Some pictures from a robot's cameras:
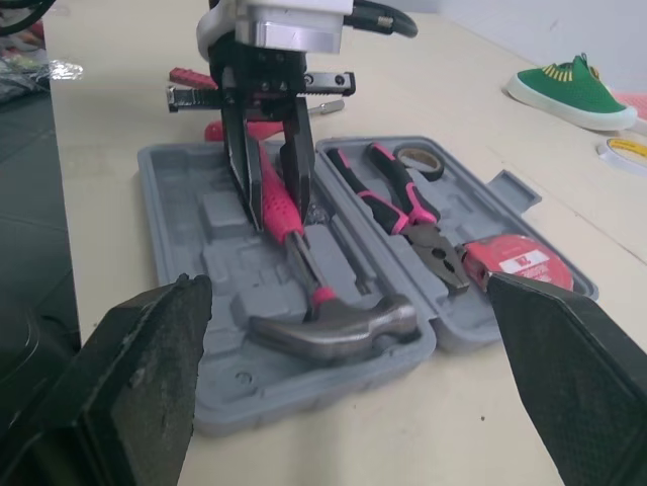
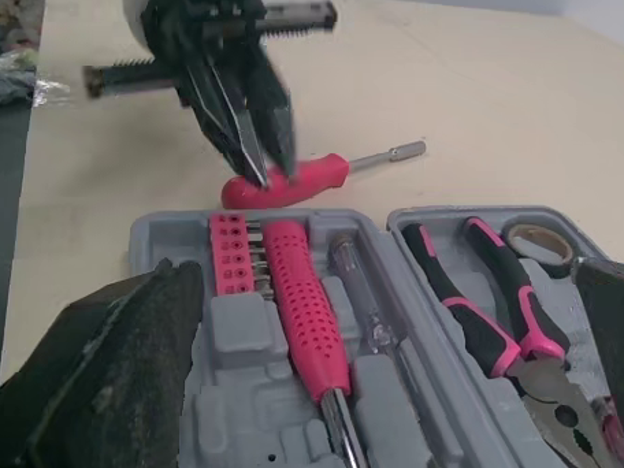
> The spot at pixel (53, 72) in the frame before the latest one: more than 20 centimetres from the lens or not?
Yep
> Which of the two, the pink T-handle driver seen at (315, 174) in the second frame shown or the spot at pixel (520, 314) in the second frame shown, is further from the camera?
pink T-handle driver seen at (315, 174) in the second frame shown
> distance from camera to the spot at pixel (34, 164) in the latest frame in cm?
32
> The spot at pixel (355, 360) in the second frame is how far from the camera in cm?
21
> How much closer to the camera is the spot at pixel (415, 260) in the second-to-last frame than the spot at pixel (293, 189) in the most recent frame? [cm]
7
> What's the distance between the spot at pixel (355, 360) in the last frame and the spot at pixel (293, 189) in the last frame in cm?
12
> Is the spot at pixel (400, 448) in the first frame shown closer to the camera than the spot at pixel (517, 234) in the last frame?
Yep
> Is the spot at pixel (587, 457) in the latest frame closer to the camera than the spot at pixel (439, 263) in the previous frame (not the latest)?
Yep
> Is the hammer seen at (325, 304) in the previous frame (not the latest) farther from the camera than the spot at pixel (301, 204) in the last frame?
Nope
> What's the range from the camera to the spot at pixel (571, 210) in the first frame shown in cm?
34
